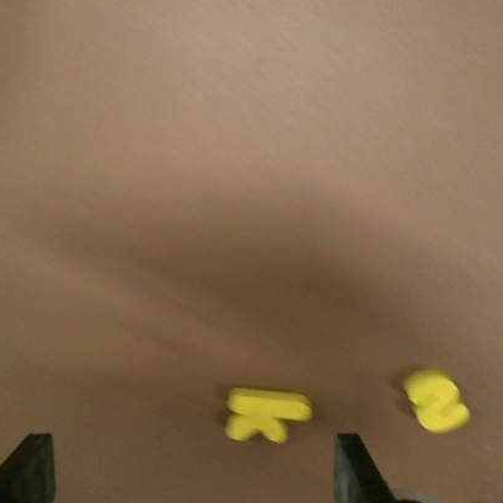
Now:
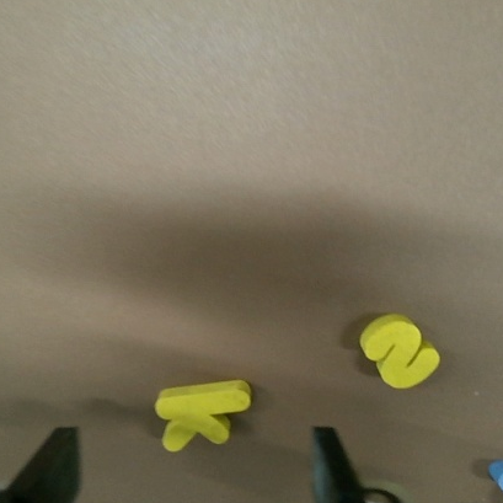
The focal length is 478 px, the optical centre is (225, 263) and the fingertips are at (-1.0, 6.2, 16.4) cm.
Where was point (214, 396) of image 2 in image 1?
[279, 403]
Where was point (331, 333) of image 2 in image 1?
[382, 374]
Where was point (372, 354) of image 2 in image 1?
[415, 399]
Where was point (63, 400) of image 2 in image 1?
[143, 380]
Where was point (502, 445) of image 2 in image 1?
[502, 495]
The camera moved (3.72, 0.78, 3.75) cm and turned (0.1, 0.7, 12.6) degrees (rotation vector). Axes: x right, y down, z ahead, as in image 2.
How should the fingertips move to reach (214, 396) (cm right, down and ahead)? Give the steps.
Same point in image 1: (279, 403)
Lens distortion: small
With the camera's turn undone = (279, 403) rotated by (-0.1, -0.7, -12.6) degrees = (302, 389)
Shift in x = 302 - 214 = 88 px
Pixels from centre = 302 - 225 = 77 px
Depth = (focal length * move right - pixels from centre * move ahead) / shift = (478 * 3.72 - 77 * 3.75) / 88 = (1778.16 - 288.75) / 88 = 1489.41 / 88 = 16.9 cm
Right of the camera = (x - centre x) * depth / focal length = (214 - 225) * 16.9 / 478 = -0.4 cm
Down from the camera = (y - centre y) * depth / focal length = (396 - 263) * 16.9 / 478 = 4.7 cm
Offset = (right, down, depth) - fingertips = (-0.4, 4.7, 16.9) - (-1.0, 6.2, 16.4) = (0.6, -1.5, 0.5) cm
Would closing now pinch that exact spot? maybe
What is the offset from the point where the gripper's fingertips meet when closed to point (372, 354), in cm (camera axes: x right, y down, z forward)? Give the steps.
Same point in image 1: (415, 399)
Lens distortion: small
With the camera's turn undone = (415, 399) rotated by (-0.1, -0.7, -12.6) degrees = (433, 355)
Shift in x = 433 - 372 = 61 px
Pixels from centre = 433 - 225 = 208 px
Depth = (focal length * move right - pixels from centre * move ahead) / shift = (478 * 3.72 - 208 * 3.75) / 61 = (1778.16 - 780) / 61 = 998.16 / 61 = 16.4 cm
Right of the camera = (x - centre x) * depth / focal length = (372 - 225) * 16.4 / 478 = 5.0 cm
Down from the camera = (y - centre y) * depth / focal length = (354 - 263) * 16.4 / 478 = 3.1 cm
Offset = (right, down, depth) - fingertips = (5.0, 3.1, 16.4) - (-1.0, 6.2, 16.4) = (6.0, -3.1, 0.0) cm
Would closing now pinch that exact spot? no
